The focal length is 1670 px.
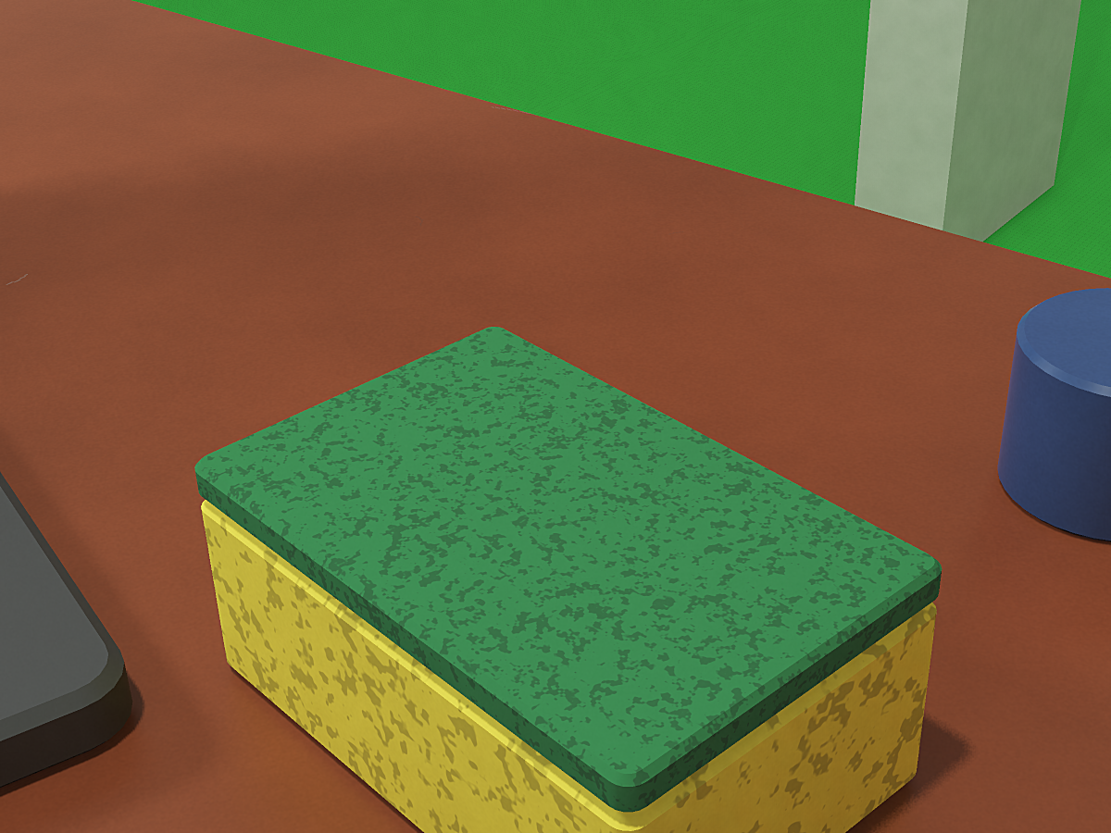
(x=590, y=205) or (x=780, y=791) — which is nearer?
(x=780, y=791)

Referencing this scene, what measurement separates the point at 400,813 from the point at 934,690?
0.276 feet

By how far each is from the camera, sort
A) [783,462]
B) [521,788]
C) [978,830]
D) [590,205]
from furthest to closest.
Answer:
[590,205], [783,462], [978,830], [521,788]

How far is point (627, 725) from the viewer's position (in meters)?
0.195

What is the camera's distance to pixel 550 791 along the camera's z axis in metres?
0.200

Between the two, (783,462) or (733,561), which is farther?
(783,462)

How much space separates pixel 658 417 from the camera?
0.826 feet

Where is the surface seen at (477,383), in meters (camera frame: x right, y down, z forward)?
(-0.012, -0.005, 0.262)

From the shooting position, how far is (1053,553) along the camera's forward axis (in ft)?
0.938

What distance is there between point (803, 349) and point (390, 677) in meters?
0.153

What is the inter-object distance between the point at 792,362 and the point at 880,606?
134 mm

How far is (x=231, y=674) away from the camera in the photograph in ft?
0.867

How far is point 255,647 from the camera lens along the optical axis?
0.253 m

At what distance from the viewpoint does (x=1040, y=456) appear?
0.287 meters

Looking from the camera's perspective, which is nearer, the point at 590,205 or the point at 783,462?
the point at 783,462

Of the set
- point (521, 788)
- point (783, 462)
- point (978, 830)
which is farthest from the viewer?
point (783, 462)

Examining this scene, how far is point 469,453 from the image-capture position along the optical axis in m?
0.245

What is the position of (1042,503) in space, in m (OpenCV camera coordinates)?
(0.085, 0.015, 0.291)

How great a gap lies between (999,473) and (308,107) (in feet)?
0.792

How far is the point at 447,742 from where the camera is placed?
216 mm

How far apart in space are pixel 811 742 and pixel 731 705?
21 mm

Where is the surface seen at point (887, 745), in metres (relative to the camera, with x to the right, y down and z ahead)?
(0.046, 0.045, 0.229)

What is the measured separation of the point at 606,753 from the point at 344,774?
0.218 feet
